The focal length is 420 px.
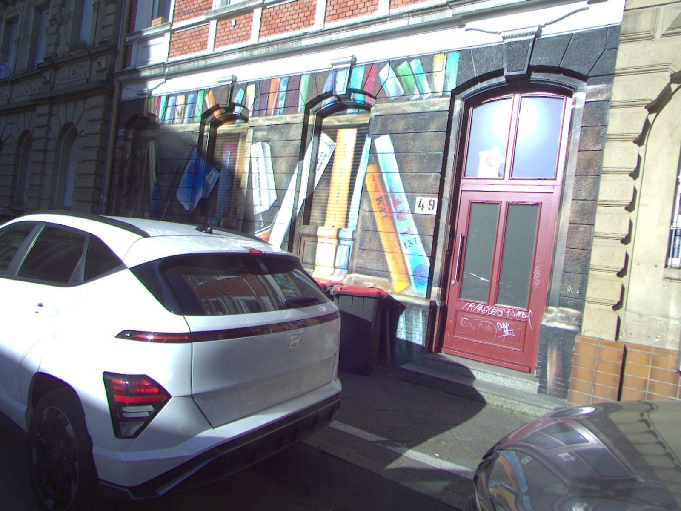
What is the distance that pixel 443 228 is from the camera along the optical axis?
5634mm

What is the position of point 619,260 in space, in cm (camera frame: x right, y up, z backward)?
(290, -5, -427)

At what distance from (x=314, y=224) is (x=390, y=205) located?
5.26ft

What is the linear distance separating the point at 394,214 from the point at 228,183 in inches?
152

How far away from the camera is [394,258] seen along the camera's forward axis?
5.87 meters

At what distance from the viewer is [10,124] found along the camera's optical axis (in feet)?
43.4

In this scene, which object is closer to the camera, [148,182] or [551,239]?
[551,239]

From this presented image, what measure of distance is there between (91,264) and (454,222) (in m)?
4.46

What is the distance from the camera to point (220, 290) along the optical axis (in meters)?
2.39

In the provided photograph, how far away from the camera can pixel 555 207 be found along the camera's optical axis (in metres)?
5.04

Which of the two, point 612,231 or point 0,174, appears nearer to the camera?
point 612,231

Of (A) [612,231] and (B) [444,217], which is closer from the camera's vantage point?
(A) [612,231]

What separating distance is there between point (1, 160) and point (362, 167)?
12774 millimetres

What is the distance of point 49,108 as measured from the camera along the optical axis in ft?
37.4

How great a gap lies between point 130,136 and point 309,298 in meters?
8.91

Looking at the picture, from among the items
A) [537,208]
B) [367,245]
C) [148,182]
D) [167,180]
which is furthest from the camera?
[148,182]

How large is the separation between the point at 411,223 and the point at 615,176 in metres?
2.41

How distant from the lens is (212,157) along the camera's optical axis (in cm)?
847

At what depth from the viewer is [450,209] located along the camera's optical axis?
5561mm

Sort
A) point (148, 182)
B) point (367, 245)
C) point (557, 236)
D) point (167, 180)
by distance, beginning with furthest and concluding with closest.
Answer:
point (148, 182)
point (167, 180)
point (367, 245)
point (557, 236)

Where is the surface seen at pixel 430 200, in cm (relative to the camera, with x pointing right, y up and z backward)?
(121, 71, -562)

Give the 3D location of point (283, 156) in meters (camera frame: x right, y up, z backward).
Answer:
(-0.96, 1.59, -7.13)

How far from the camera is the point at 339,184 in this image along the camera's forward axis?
22.4 feet
